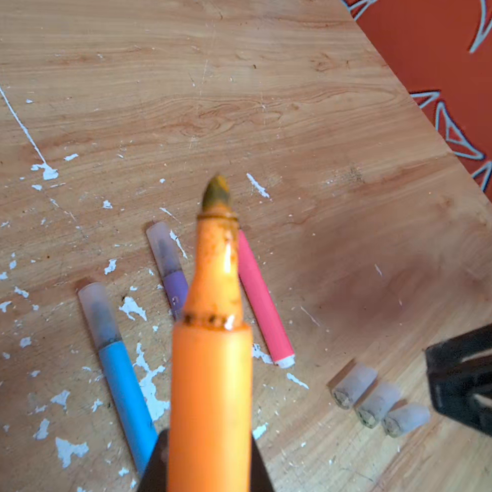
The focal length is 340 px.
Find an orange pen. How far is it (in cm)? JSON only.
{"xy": [207, 471], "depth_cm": 5.6}
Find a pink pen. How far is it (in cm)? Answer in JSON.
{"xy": [267, 317], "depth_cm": 24.0}
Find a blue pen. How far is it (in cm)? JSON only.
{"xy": [114, 356], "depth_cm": 19.0}
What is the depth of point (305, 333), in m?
0.260
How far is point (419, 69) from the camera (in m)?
0.568
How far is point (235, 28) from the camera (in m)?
0.399
